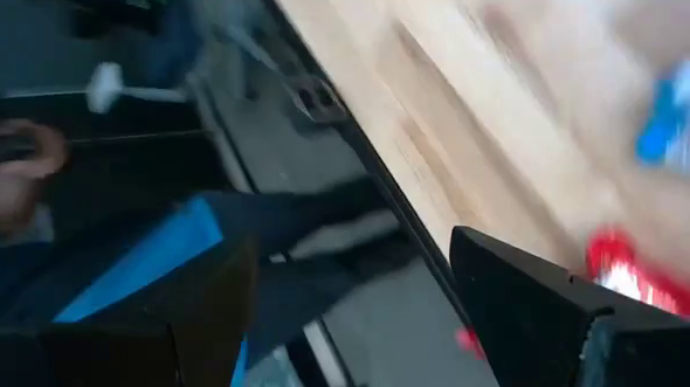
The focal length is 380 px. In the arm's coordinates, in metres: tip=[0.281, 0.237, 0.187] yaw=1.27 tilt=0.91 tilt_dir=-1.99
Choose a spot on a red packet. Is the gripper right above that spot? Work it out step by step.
Red packet: pixel (627, 274)
Going straight down, the gripper lands at: (597, 157)
Error right in the picture ≈ 0.027 m
Error up in the picture ≈ -0.067 m
Picture right, in the arm's axes = (cos(yaw), sin(yaw)) = (cos(1.27), sin(1.27)) = (0.296, 0.955)
Picture up, in the arm's axes = (-sin(yaw), cos(yaw)) = (-0.955, 0.296)
Move = error right × picture right + error up × picture up = 0.027 × (0.296, 0.955) + (-0.067) × (-0.955, 0.296) = (0.072, 0.006) m
Target = tip + move = (0.281, 0.237) + (0.072, 0.006) = (0.353, 0.243) m
Length of the move = √(0.072² + 0.006²) = 0.072 m
Lined up (within 0.02 m)? 0.072 ≥ 0.02, so no
